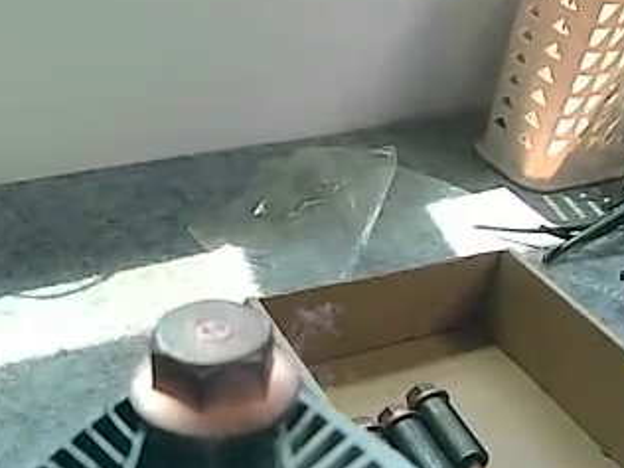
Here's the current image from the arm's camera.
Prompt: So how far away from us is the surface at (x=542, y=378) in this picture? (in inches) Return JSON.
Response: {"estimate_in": 17.5}

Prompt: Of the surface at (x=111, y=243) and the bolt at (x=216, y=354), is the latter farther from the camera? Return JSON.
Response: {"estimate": false}

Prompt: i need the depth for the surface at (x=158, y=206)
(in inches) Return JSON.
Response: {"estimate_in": 20.8}

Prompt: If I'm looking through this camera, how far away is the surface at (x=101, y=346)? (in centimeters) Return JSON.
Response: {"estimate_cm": 41.6}

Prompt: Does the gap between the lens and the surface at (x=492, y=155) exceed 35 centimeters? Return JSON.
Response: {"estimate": true}

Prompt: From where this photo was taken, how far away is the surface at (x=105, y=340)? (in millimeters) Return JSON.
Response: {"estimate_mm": 420}

